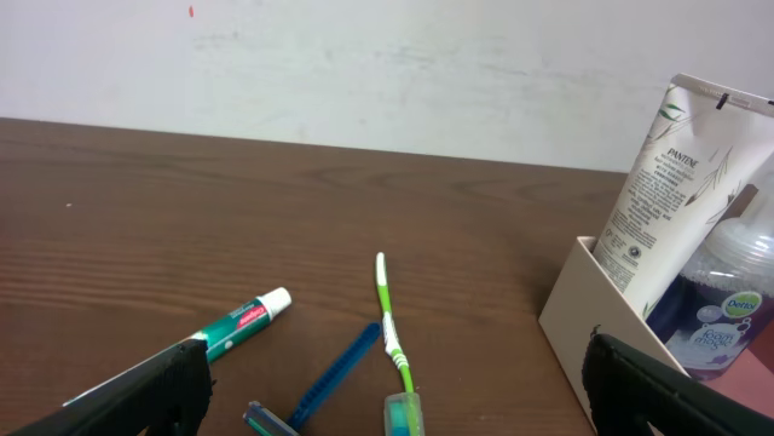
From where the picture was taken, the bottle located at (714, 313) is about 26.5 centimetres away.
Moving straight along its axis, the tool tip reaches the level of the tube located at (708, 145) after 14.1 centimetres.
With respect to the gripper tips, the lateral displacement of the bottle located at (714, 313) is 22.2 centimetres to the right.
